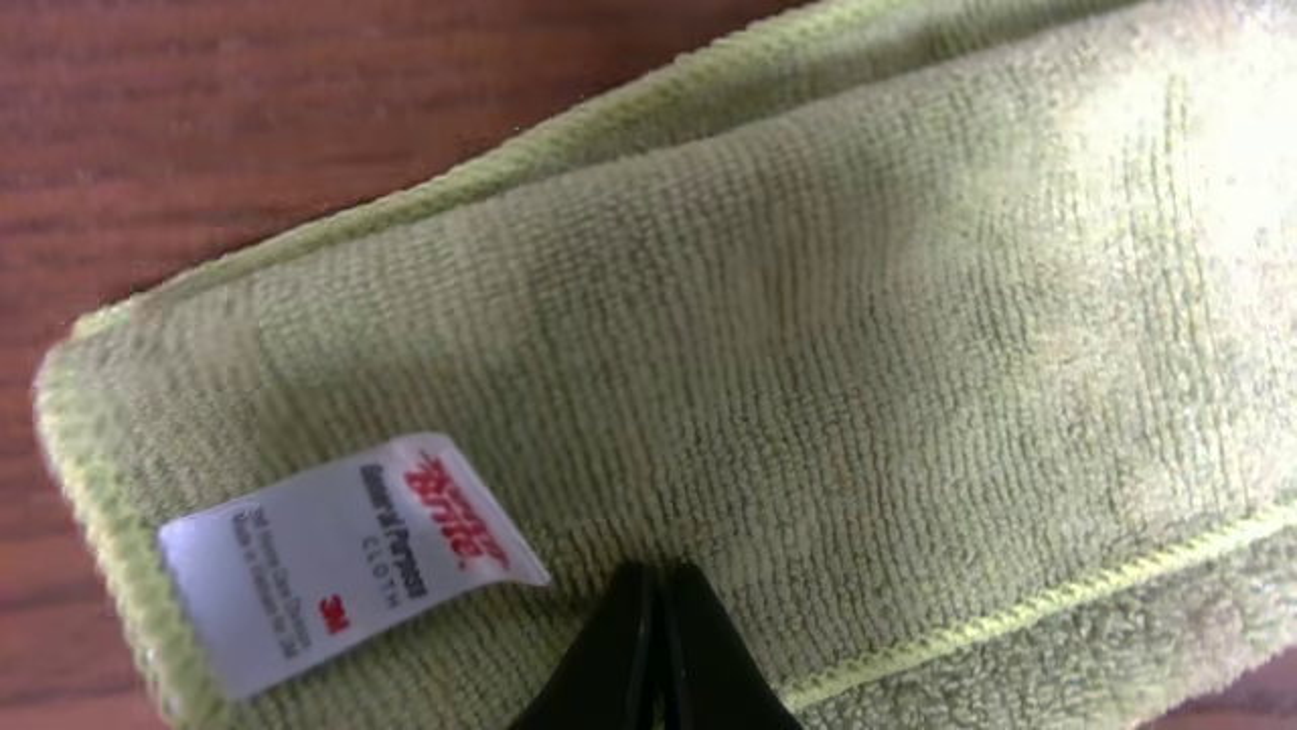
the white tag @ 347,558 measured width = 2.3 centimetres.
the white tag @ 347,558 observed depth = 8.5 centimetres.
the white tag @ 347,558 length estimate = 4.1 centimetres.
